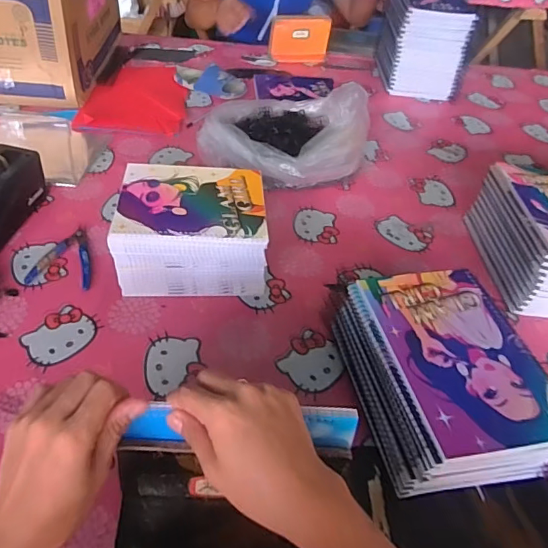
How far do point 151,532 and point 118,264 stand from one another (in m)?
0.290

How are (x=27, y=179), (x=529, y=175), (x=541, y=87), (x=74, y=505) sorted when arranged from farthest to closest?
(x=541, y=87) > (x=529, y=175) > (x=27, y=179) > (x=74, y=505)

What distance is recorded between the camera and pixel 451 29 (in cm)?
105.5

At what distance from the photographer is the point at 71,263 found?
667 mm

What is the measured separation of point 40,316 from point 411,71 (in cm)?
99.2

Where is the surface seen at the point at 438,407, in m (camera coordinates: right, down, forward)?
(0.150, 0.117, 0.501)

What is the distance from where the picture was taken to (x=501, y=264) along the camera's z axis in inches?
30.22

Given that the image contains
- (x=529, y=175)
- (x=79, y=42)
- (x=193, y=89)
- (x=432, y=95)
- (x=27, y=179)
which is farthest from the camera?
(x=432, y=95)

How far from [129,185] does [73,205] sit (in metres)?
0.182

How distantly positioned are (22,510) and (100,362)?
25.2cm

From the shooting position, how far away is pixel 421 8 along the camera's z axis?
1.061m

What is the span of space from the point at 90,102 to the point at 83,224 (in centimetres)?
38.1

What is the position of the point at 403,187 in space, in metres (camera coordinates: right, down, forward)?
(0.241, -0.172, 0.909)

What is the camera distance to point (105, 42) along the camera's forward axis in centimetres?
106.6

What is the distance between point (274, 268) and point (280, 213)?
4.86 inches

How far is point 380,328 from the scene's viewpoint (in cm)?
55.0

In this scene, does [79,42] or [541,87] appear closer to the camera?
[79,42]

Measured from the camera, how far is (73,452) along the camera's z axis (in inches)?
13.74

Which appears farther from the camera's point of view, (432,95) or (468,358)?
(432,95)

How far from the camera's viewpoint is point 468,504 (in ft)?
1.839

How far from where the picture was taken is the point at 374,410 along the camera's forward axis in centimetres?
58.4

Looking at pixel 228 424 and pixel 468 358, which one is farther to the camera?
pixel 468 358

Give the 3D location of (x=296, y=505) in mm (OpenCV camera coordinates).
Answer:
(11, 148, 360)
